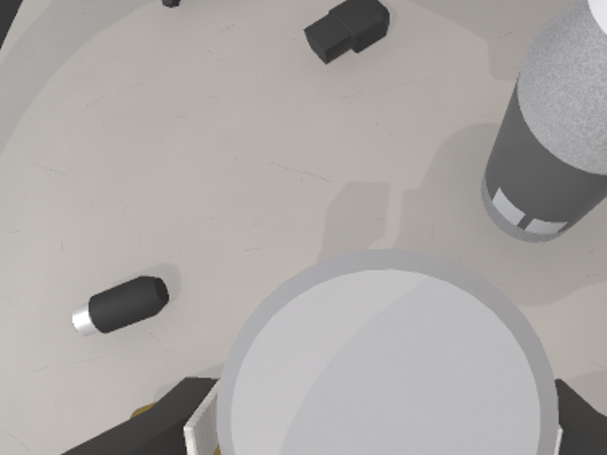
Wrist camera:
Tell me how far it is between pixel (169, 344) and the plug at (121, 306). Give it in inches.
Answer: 1.1
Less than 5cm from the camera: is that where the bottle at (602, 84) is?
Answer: no
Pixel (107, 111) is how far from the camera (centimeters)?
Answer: 25.9
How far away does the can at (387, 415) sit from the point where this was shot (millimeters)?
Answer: 64
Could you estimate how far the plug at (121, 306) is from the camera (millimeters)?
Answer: 205
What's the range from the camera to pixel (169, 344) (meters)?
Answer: 0.215
